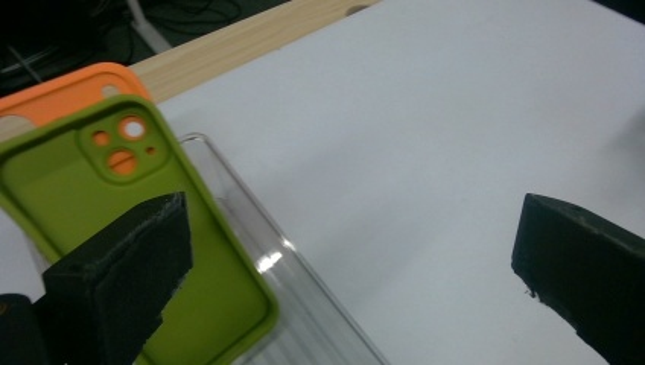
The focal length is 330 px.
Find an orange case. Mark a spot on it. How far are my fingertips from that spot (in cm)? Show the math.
Where the fingertips would meet: at (350, 204), depth: about 11.4 cm
Orange case: at (63, 95), depth: about 15.7 cm
Ahead = object depth - fingertip depth = 15.7 - 11.4 = 4.3 cm
Right of the fingertips: about -13.4 cm
Down from the fingertips: about -4.9 cm
Straight-line distance = sqrt(ahead^2 + right^2 + down^2) = sqrt(4.3^2 + (-13.4)^2 + (-4.9)^2) = 14.9 cm
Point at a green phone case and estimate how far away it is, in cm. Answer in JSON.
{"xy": [72, 183], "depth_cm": 15.5}
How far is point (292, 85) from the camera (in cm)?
32.7
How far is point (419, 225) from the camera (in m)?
0.25
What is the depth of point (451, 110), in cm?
31.8
